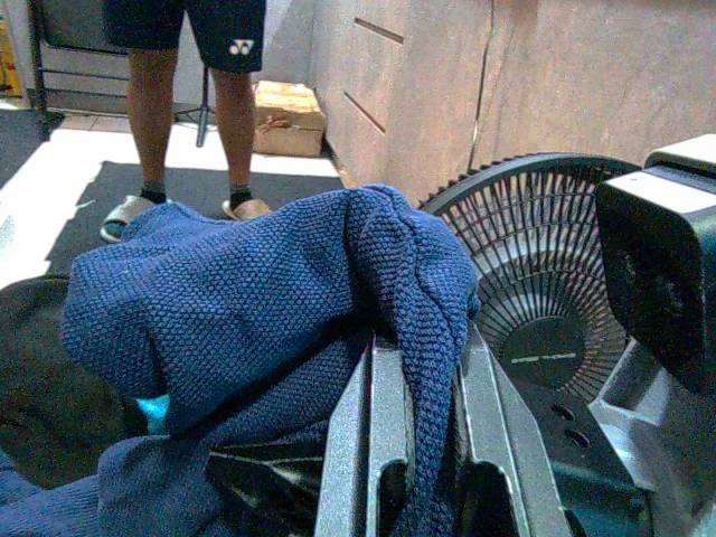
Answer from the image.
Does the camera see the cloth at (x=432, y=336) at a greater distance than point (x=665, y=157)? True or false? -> False
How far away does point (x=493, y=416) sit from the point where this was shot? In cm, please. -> Close to 6.8 cm.
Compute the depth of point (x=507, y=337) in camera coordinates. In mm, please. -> It's about 384 mm away.
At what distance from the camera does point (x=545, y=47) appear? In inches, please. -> Roughly 29.2 in.
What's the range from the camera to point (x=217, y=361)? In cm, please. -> 8.8 cm from the camera.
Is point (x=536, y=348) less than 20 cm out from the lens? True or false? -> False
